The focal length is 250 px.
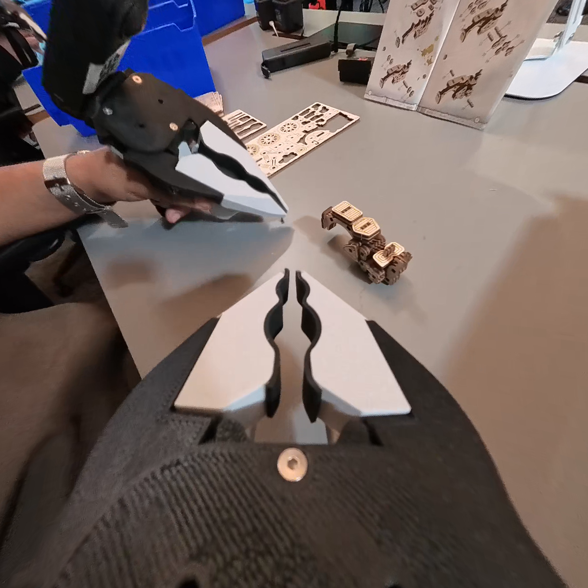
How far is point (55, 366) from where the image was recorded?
0.18 m

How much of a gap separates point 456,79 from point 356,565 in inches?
16.47

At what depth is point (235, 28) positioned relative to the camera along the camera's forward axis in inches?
27.20

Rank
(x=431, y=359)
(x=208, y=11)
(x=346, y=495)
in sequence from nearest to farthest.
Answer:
(x=346, y=495) → (x=431, y=359) → (x=208, y=11)

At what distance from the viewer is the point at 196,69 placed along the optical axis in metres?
0.43

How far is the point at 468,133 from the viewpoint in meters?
0.29

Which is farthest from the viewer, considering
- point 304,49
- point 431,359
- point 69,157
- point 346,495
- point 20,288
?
point 304,49

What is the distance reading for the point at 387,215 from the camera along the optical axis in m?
0.24

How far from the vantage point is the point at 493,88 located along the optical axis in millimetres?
262

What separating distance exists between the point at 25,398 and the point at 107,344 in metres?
0.06

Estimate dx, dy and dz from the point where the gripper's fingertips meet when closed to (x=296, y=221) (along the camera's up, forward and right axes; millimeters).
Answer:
(62, 107, 3)

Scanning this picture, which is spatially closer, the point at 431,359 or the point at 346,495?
the point at 346,495

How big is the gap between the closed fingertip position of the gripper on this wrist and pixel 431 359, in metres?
0.11

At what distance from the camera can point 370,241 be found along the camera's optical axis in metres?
0.19

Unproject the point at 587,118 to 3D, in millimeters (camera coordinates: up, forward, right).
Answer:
(189, 266, 317)

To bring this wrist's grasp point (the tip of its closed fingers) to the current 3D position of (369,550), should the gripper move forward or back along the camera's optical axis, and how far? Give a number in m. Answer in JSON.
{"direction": "back", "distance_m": 0.113}

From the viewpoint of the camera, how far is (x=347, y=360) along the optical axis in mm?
78

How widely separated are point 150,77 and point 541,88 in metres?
0.44

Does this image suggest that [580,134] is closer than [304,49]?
Yes

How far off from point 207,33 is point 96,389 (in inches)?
37.92

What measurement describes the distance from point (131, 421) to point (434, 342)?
7.01 inches

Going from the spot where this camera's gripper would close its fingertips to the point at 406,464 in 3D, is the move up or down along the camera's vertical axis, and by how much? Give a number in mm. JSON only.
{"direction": "down", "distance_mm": 49}

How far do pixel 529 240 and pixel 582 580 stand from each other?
20.4cm

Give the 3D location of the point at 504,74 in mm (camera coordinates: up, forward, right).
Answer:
(224, 252, 215)

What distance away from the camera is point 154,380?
0.233ft

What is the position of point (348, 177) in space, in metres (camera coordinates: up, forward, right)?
(0.133, 0.282, 0.062)

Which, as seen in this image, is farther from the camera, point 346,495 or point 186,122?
point 186,122
